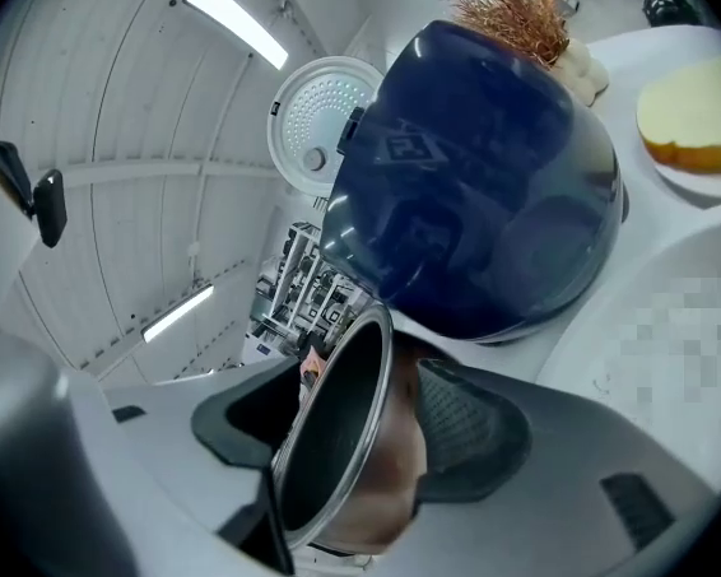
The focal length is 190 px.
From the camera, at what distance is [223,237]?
2517 mm

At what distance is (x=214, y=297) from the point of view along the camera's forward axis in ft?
9.97

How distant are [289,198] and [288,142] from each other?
9.989 feet

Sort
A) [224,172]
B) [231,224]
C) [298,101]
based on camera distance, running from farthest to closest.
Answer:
[231,224]
[224,172]
[298,101]

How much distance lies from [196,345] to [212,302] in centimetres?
103.7

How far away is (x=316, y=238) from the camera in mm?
2715

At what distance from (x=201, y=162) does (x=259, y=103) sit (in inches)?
41.68

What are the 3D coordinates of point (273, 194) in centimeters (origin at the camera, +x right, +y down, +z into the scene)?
(-151.1, -160.6, 287.8)

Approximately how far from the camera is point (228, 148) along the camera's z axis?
1.62m

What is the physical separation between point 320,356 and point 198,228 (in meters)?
2.45

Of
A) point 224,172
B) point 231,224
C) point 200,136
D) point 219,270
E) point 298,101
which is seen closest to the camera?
point 298,101

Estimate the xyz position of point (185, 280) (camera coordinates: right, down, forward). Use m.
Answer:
(-2.471, -0.047, 2.136)

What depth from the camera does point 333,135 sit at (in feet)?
0.94

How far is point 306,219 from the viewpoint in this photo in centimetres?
302.1

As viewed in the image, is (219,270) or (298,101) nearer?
(298,101)

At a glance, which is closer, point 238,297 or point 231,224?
point 231,224

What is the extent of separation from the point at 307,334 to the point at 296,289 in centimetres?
86.0

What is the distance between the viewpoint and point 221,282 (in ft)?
9.38

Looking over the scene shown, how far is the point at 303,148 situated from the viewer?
30.9 centimetres

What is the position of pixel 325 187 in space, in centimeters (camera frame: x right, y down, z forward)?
(-6.8, -19.5, 33.7)

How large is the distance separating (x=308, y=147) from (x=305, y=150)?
0.037 feet

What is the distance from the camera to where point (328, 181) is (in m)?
0.34
